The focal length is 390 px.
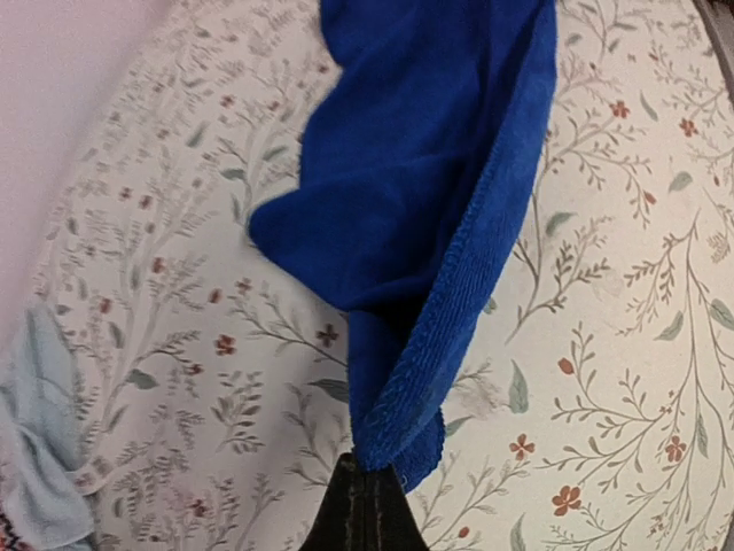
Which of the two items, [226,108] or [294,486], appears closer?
[294,486]

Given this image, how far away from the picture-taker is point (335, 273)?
251mm

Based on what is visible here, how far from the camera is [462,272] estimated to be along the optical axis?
5.18 inches

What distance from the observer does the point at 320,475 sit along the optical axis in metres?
0.22

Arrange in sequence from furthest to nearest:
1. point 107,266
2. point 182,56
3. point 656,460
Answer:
point 182,56 > point 107,266 > point 656,460

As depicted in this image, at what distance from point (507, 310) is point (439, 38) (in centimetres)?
22.9

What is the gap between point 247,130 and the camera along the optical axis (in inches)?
12.75

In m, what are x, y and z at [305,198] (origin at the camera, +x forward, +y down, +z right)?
(0.251, -0.047, -0.038)

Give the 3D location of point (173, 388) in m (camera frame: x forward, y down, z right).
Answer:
(0.269, 0.091, -0.146)

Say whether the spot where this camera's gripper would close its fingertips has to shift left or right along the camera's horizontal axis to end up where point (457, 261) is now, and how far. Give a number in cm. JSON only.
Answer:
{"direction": "right", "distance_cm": 3.2}

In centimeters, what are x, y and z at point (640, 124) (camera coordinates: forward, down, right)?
(23.3, -11.1, 21.2)

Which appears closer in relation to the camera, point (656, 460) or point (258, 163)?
point (656, 460)

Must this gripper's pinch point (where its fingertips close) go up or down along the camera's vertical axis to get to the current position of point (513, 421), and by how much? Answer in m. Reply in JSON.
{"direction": "down", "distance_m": 0.037}

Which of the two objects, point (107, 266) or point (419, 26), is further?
point (107, 266)

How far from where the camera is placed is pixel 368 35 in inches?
12.32

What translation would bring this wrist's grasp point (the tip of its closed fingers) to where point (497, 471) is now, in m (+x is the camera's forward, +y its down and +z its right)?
(0.105, 0.065, 0.078)

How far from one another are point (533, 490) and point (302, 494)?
0.473 feet

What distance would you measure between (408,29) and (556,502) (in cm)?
36.7

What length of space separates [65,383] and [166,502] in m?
0.16

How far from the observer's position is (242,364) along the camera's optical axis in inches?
10.22

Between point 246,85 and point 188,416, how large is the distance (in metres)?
0.30

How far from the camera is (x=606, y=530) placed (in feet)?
0.55

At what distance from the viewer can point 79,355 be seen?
307 millimetres

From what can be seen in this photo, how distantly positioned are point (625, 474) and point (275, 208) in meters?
0.28

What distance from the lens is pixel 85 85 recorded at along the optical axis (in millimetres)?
395

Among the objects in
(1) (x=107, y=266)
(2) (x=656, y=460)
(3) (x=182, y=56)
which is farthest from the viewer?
(3) (x=182, y=56)

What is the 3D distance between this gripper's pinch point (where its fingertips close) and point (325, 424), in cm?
15.0
